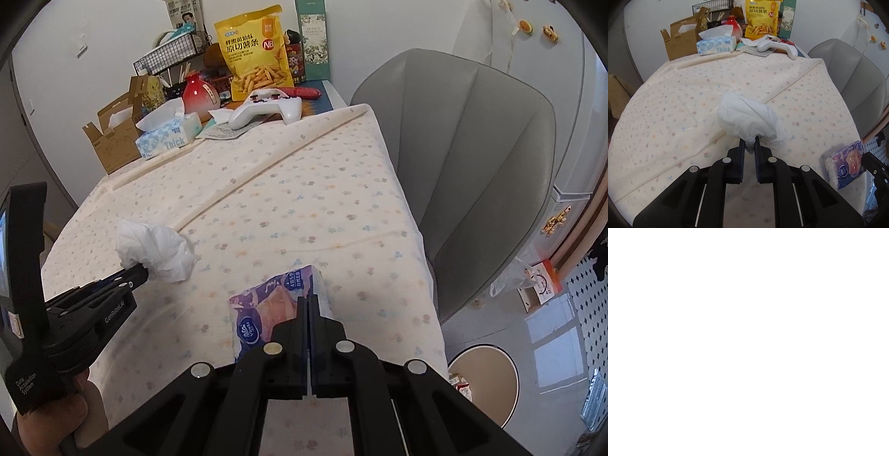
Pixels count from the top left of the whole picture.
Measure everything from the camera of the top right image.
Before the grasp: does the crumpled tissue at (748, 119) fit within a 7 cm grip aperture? yep
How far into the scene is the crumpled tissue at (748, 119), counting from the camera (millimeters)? 115 mm
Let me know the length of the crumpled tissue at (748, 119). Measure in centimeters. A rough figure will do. 9 cm
